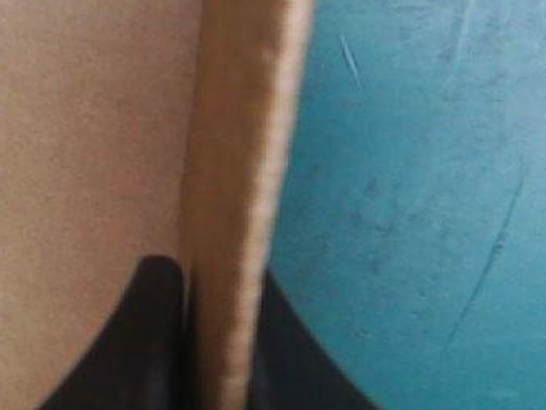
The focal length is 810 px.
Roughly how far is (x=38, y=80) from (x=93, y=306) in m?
0.06

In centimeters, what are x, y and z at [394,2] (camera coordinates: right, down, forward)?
(2.6, -4.3, 17.1)

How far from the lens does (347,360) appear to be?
19.9 cm

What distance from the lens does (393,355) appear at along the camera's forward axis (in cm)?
19.8

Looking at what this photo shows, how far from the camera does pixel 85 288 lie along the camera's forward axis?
19.0cm

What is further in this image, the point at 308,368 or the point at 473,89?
the point at 473,89

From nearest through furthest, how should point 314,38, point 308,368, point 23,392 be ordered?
point 308,368 < point 314,38 < point 23,392

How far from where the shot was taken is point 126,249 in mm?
187

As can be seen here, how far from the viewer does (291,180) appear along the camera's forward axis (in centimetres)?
18.4

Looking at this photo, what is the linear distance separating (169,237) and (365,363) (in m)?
0.06

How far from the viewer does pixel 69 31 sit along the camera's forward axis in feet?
0.56

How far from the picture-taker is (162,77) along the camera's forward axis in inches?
6.84

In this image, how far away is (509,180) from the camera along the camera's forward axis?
0.602 feet

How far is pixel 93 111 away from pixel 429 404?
0.10 m

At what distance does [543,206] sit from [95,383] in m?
0.13

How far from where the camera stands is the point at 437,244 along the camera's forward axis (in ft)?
0.62

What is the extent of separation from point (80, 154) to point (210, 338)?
0.292 ft

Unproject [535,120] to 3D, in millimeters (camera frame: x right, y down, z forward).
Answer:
(56, -19, 179)

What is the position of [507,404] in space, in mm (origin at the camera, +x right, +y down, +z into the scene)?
(53, 45, 201)

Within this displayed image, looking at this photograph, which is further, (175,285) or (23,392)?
(23,392)

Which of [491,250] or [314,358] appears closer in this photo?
[314,358]

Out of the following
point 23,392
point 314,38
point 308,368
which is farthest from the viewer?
point 23,392

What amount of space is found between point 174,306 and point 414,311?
10.2 centimetres
